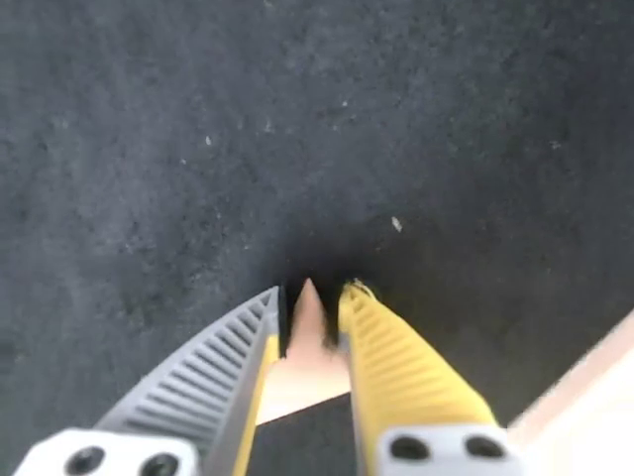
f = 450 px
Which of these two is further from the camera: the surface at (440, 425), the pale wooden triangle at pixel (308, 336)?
the pale wooden triangle at pixel (308, 336)
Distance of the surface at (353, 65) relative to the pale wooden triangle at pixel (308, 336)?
65 mm
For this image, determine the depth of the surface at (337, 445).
136 mm
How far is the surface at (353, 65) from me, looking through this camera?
97 mm
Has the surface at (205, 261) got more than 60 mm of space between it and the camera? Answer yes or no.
yes
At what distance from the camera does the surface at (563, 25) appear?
95 mm
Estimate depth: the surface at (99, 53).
94 mm
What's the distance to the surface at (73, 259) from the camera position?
111 mm
